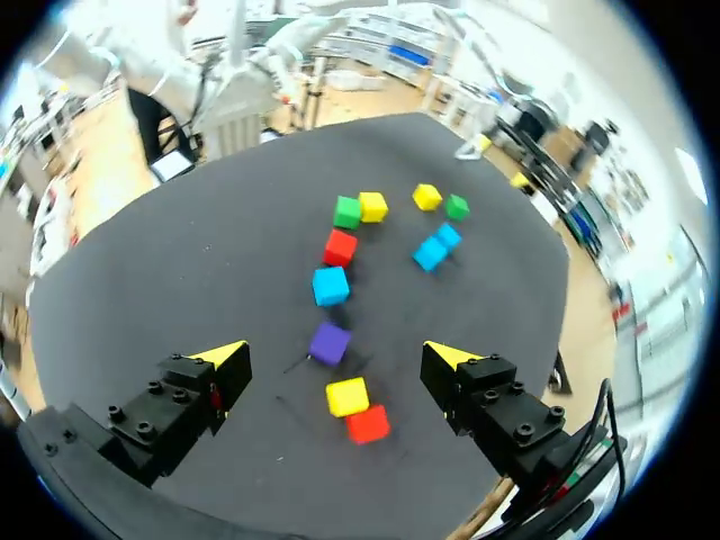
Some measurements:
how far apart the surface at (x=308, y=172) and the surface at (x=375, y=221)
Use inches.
5in
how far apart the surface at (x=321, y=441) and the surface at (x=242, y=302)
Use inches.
7in
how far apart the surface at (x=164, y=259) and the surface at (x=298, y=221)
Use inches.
7in
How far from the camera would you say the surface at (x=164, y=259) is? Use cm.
24cm
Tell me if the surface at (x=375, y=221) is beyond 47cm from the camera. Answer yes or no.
no
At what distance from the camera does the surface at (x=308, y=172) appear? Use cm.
37cm
